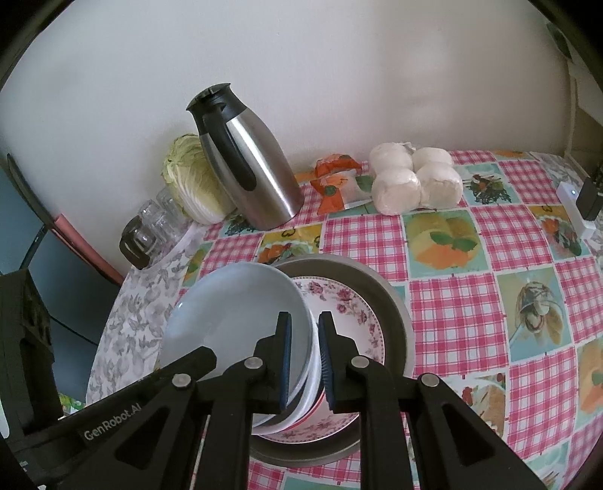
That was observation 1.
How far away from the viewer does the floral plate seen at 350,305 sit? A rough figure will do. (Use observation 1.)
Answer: 229 mm
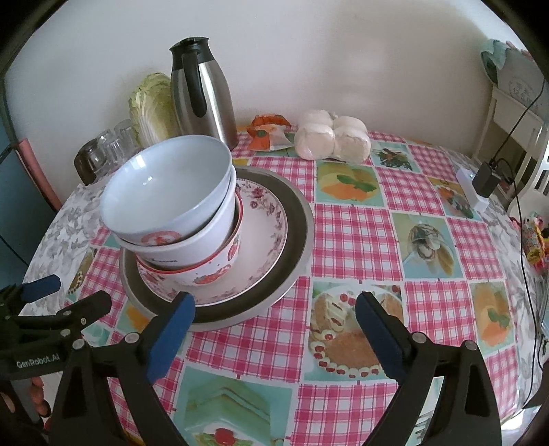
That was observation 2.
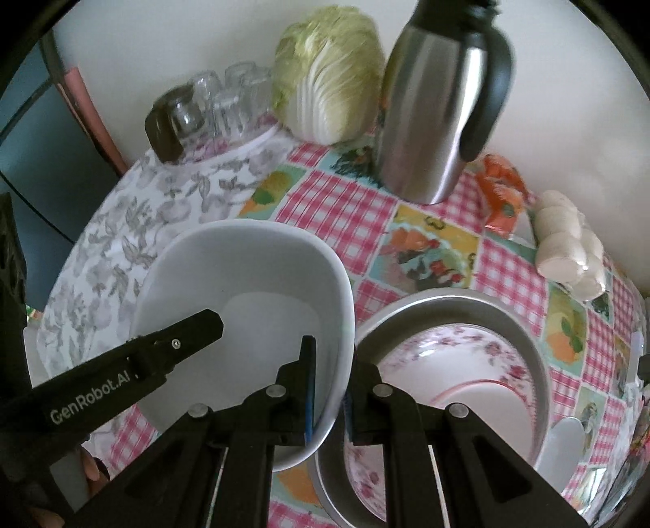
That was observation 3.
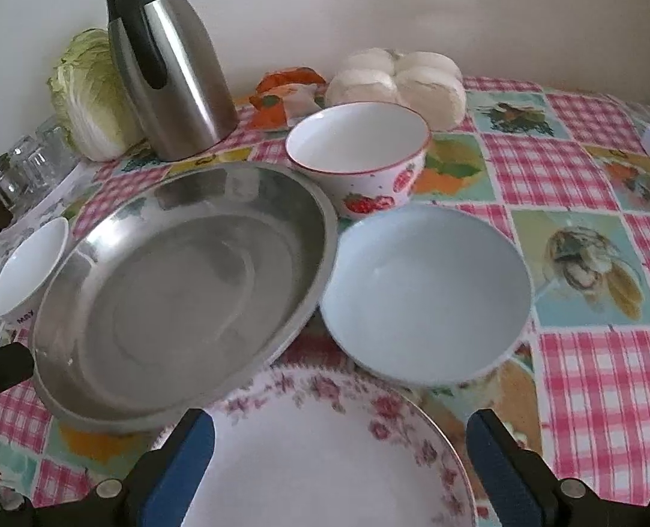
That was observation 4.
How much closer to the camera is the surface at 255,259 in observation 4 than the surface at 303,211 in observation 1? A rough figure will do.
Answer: 177 mm
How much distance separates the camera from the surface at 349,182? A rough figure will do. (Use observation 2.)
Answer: 334 mm
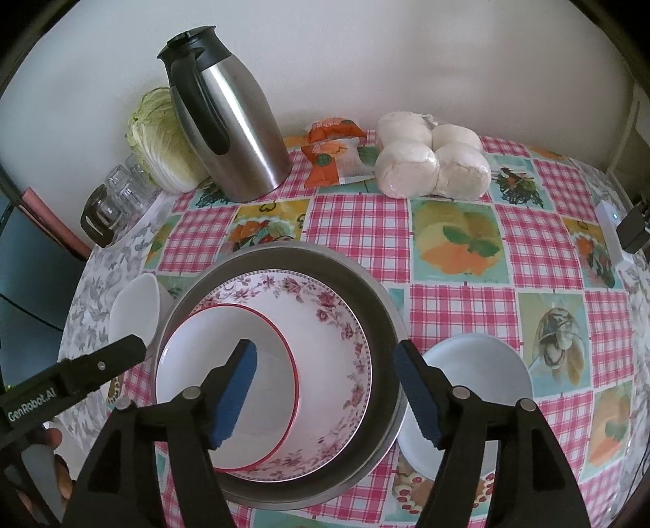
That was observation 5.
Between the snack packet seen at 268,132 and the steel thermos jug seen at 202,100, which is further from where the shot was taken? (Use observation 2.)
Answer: The snack packet
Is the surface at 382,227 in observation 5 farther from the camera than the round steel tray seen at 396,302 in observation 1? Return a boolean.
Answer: True
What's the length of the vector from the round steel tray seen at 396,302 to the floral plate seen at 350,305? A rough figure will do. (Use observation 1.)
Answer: 48 mm
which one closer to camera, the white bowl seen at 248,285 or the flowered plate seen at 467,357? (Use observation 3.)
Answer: The white bowl
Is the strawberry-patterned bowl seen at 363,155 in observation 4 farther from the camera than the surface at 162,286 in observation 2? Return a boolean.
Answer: True
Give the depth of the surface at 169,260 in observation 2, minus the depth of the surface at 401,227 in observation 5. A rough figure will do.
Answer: -135 mm
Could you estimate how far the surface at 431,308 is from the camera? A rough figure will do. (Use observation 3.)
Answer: 183 mm
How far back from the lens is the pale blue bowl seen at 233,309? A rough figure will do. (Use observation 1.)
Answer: 155 mm
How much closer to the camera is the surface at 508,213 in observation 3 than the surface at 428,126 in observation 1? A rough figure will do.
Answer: 139 mm
